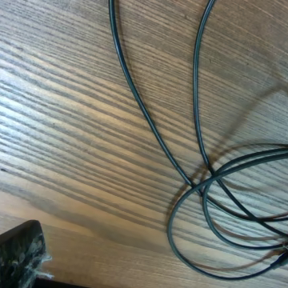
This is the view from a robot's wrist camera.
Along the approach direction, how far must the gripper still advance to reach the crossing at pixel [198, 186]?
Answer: The along-axis distance from the fingertips to the crossing at pixel [198, 186] works out to 11.5 cm.
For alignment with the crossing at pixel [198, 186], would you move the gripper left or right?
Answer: With respect to the fingers, the crossing at pixel [198, 186] is located on the right.
